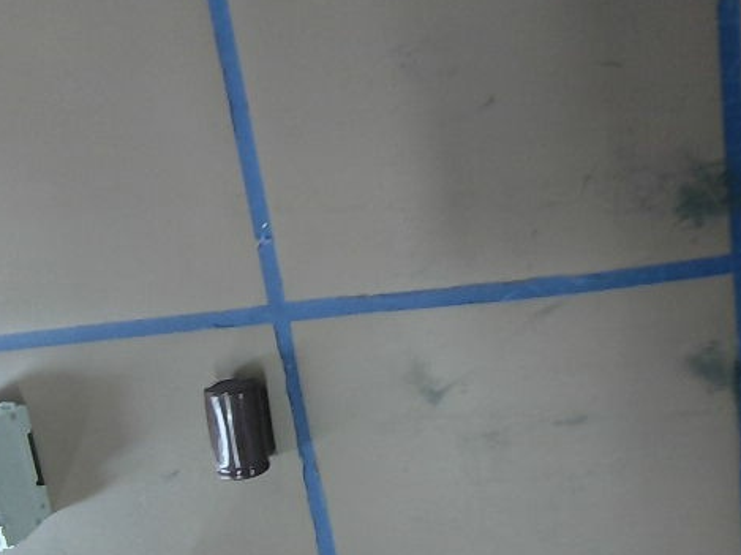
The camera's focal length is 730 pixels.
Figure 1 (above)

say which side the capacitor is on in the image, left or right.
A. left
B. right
A.
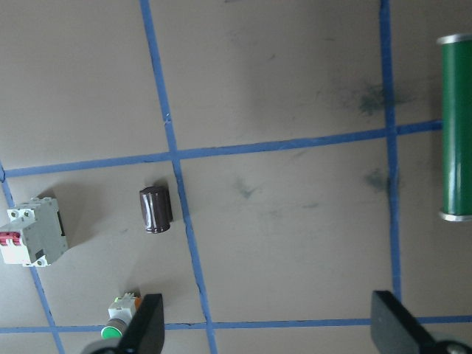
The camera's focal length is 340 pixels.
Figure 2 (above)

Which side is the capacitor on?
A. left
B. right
A.
